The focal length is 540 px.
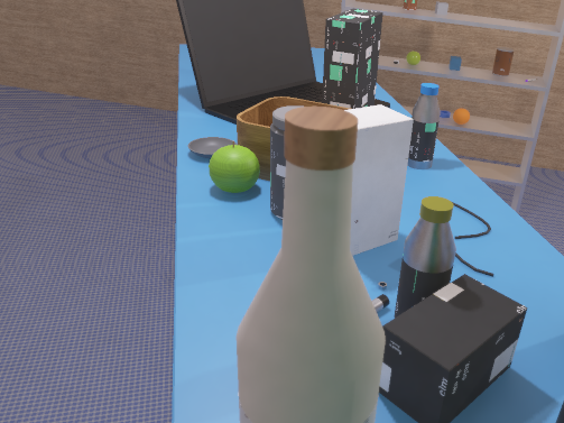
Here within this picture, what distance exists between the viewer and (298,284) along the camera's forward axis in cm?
24.1

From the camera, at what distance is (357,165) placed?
2.040 ft

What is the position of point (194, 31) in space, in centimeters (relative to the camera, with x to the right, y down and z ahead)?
(-16.8, -35.6, 112.7)

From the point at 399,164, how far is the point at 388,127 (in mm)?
58

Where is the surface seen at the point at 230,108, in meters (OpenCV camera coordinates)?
(-0.102, -0.213, 1.159)

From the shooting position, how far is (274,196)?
75.4 centimetres

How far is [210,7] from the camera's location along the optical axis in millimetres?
1148

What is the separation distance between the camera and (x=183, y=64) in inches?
59.47

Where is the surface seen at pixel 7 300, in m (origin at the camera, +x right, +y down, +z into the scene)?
(-0.907, 0.300, 1.977)

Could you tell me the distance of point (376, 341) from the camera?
0.259 meters

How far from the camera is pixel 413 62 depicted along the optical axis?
7.607 feet

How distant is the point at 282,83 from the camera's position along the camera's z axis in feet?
4.258

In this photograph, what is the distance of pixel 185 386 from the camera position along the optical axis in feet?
1.626
